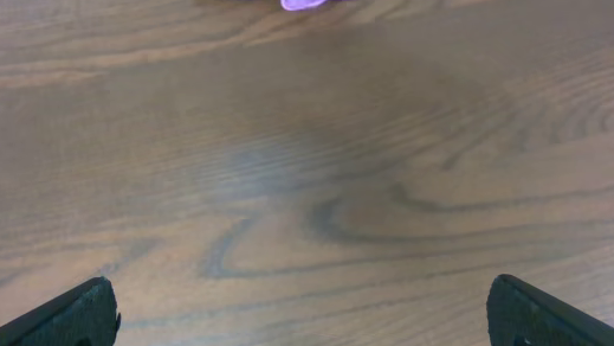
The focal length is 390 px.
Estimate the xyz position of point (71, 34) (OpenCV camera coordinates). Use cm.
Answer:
(-24.8, -14.5, 39.0)

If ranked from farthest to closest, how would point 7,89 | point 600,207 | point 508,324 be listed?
1. point 7,89
2. point 600,207
3. point 508,324

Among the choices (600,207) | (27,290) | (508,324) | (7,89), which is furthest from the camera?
(7,89)

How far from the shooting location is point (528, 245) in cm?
32.7

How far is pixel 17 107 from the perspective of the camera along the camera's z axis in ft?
1.172

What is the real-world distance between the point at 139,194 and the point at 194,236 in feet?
0.208

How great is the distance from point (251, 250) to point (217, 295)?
4.4cm

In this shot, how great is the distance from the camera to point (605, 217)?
338 millimetres

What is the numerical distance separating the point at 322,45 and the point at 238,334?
28.2cm

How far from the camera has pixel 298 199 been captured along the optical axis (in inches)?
13.14

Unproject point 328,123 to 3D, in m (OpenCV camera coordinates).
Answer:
(0.020, -0.046, 0.361)

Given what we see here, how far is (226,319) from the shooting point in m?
0.298

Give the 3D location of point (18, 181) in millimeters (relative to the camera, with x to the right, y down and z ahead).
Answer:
(-256, 8, 330)

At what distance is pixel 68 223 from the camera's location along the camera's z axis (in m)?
0.319

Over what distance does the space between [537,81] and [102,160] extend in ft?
1.398

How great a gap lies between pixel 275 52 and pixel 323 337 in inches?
10.57

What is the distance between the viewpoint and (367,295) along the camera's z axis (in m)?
0.308

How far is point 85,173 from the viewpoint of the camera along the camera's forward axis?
33.5 centimetres

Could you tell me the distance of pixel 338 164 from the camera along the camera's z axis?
1.139ft

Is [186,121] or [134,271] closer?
[134,271]

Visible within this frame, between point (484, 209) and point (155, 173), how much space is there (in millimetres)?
290

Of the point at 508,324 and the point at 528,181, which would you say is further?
the point at 528,181
